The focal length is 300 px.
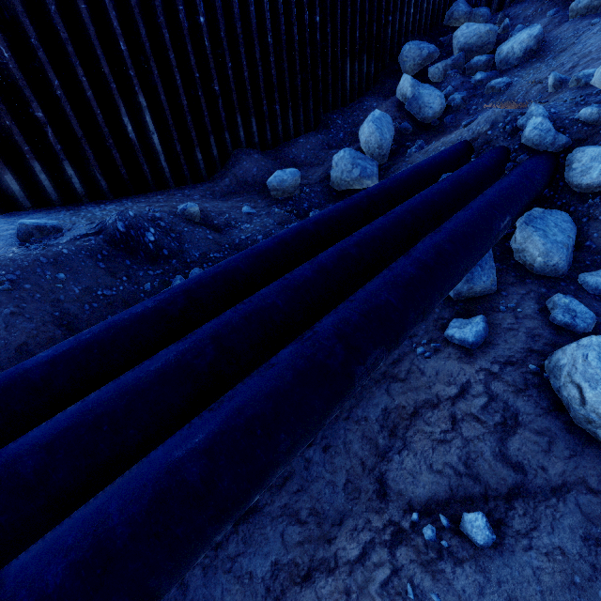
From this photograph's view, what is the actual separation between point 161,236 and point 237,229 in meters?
1.63

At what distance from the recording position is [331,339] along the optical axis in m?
2.44

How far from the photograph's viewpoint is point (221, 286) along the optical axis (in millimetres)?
3320

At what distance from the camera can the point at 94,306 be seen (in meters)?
4.47

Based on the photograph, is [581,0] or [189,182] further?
[581,0]

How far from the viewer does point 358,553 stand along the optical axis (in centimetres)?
281

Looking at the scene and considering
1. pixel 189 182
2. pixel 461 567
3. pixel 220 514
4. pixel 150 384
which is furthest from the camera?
pixel 189 182

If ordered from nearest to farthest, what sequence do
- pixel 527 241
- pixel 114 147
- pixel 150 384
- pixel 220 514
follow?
pixel 220 514, pixel 150 384, pixel 527 241, pixel 114 147

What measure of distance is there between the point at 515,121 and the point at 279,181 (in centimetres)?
540

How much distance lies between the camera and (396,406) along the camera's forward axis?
3.59 m

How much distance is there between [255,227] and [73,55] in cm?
465

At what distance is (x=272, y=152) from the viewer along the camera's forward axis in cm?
945

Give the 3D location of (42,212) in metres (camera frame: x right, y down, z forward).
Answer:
(-5.16, -1.76, 6.02)

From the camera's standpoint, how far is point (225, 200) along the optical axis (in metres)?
7.69

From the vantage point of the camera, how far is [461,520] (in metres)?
2.68

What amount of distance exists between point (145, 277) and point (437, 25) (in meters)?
16.8

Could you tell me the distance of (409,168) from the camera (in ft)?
18.9

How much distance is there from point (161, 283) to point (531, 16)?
655 inches

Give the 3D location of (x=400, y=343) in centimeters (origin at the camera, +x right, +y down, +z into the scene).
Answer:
(94, 40, 283)

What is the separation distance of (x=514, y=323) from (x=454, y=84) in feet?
34.7

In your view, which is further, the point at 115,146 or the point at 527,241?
the point at 115,146

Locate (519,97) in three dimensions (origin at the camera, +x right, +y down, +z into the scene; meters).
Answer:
(6.30, -5.85, 8.64)

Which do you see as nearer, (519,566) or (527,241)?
(519,566)
